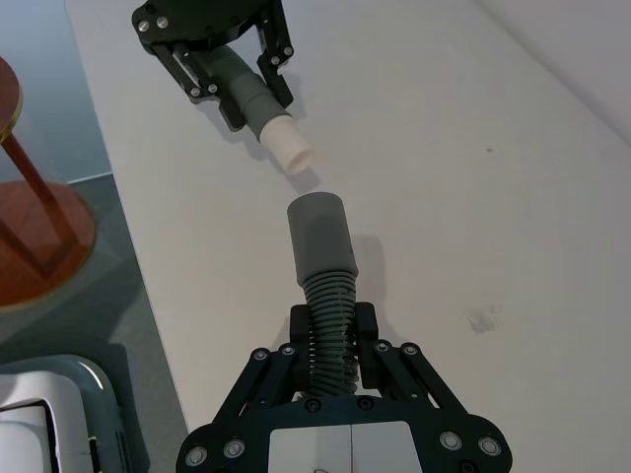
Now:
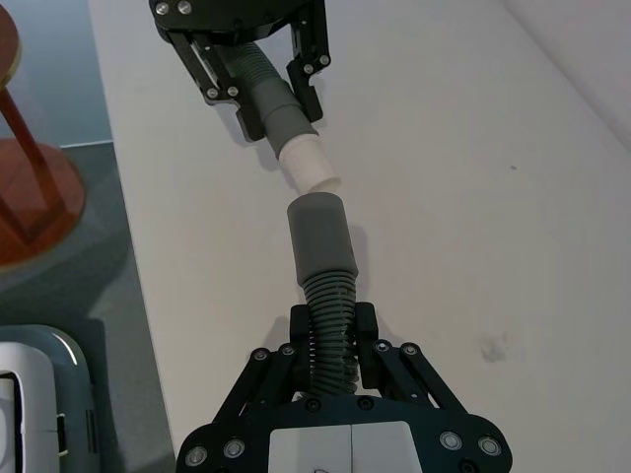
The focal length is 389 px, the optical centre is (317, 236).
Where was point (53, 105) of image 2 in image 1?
[57, 144]
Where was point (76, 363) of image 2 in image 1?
[102, 387]
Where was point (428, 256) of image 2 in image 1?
[415, 233]
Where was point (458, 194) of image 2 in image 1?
[440, 174]
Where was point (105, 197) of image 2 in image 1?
[114, 226]
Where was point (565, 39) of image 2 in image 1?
[532, 18]
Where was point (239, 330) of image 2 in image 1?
[241, 316]
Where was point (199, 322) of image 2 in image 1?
[204, 312]
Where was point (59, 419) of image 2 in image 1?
[91, 442]
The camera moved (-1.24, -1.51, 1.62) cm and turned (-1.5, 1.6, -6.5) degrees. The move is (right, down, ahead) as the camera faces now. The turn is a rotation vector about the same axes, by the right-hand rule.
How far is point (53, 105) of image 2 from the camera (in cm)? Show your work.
Same point in image 1: (57, 144)
Lens distortion: small
With the camera's turn undone = (57, 144) rotated by (1.5, -1.6, 6.5) degrees = (52, 101)
Disparity in y = 101 - 105 = -4 px, too small to triangulate
Estimated depth ~ 95.2 cm
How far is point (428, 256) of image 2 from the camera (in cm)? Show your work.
Same point in image 1: (415, 233)
Lens distortion: small
With the camera's turn undone = (415, 233) rotated by (1.5, -1.6, 6.5) degrees = (404, 233)
Disparity in x = 404 - 428 = -24 px
Pixels from centre = 404 - 317 = 87 px
Depth = (focal length * move right - pixels from centre * move ahead) / disparity = (389 * (-1.24) - 87 * 1.62) / (-24) = (-482.36 - 140.94) / (-24) = -623.3 / (-24) = 26.0 cm
